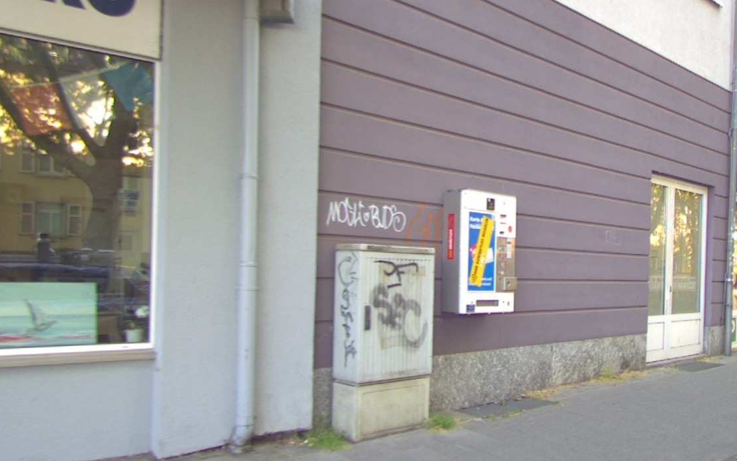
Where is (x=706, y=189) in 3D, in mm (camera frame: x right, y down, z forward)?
(4991, -595, 9298)

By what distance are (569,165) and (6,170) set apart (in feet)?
24.0

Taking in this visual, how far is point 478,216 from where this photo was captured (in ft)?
18.4

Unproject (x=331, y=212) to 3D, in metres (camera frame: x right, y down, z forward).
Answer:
(-0.26, -0.12, 4.95)

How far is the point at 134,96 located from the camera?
4479 millimetres

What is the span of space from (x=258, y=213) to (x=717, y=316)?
301 inches

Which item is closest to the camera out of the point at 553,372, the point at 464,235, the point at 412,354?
the point at 412,354

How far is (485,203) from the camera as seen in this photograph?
222 inches

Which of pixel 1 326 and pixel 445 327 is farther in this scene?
pixel 445 327

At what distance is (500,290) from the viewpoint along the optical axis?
572 cm

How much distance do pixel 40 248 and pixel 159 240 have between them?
19.1 ft

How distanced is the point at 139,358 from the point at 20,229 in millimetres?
5579

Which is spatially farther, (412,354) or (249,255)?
(412,354)

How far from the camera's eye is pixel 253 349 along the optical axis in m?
4.36

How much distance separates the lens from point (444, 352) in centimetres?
568

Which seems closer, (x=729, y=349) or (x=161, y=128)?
(x=161, y=128)

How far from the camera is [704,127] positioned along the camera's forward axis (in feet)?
29.4

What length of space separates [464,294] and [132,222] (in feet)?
8.67

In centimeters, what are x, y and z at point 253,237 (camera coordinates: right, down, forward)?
(-75, 5, 443)

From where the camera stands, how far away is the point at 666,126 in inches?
327

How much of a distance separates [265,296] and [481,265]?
6.49 feet

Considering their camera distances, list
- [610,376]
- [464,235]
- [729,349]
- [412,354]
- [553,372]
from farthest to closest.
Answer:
[729,349], [610,376], [553,372], [464,235], [412,354]

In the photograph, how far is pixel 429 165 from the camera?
5640mm
